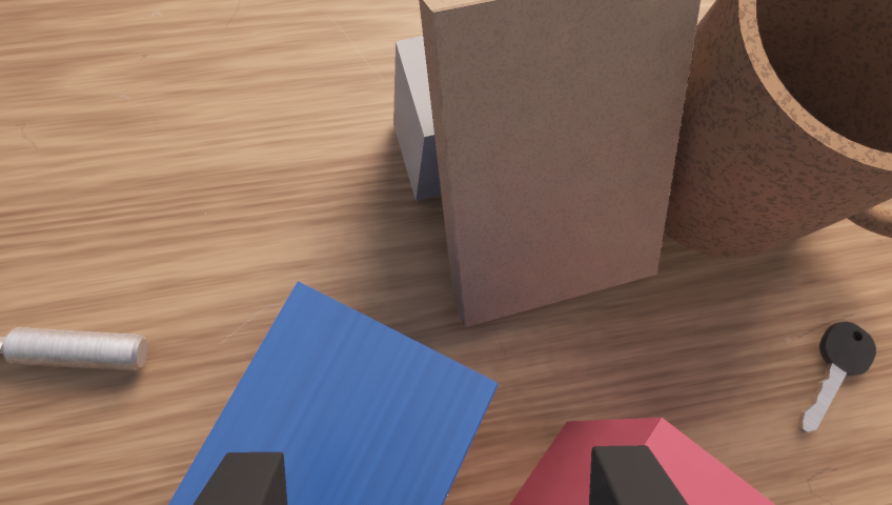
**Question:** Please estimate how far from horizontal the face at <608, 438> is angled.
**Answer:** Approx. 90 degrees

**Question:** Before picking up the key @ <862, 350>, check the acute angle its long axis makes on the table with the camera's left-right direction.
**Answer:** Approx. 53 degrees

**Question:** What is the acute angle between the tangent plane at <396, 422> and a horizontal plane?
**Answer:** Approx. 0 degrees

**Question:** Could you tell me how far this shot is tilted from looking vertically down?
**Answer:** Approx. 16 degrees

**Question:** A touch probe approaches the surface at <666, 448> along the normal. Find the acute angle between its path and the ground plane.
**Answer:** Approx. 90 degrees

